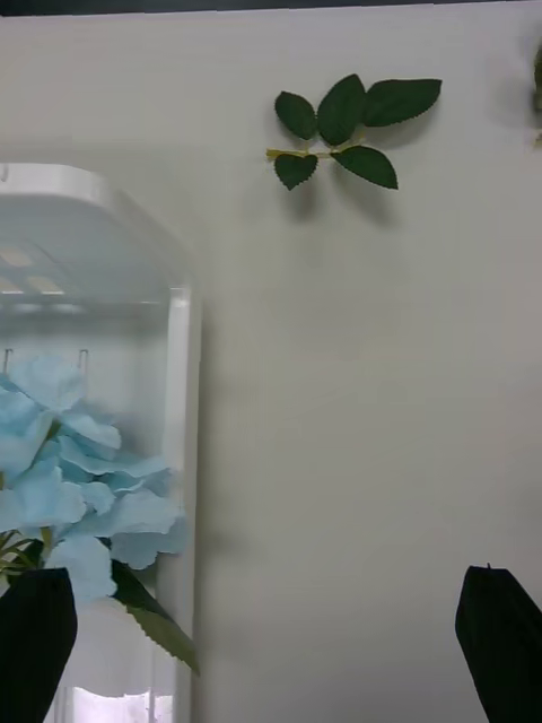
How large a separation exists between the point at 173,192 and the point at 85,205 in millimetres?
133

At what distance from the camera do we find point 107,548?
18.5 centimetres

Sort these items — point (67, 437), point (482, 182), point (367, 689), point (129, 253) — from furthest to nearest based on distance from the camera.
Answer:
point (482, 182) > point (367, 689) > point (129, 253) > point (67, 437)

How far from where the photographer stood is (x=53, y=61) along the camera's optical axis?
32.2cm

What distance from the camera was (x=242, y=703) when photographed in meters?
0.26

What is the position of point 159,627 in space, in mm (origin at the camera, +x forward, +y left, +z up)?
(193, 48, -117)

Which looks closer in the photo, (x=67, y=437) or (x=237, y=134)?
(x=67, y=437)

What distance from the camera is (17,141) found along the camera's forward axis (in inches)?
12.29

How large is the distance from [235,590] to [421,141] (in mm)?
331

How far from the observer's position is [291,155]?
298 millimetres

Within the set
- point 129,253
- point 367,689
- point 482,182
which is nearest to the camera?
point 129,253

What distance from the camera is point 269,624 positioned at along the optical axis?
10.56 inches

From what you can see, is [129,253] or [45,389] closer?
[45,389]

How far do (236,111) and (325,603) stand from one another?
34.0 centimetres

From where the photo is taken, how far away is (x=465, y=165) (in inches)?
12.45

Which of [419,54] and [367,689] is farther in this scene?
[419,54]

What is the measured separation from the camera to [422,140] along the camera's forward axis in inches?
12.54

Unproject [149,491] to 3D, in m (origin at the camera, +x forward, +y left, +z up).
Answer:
(0.202, 0.054, -0.060)

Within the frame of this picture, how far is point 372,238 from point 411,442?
140 millimetres

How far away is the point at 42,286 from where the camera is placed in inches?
10.24

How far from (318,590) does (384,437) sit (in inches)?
4.05

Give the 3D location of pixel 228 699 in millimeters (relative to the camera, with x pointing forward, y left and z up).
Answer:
(261, 24, -202)

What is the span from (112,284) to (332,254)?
0.14m
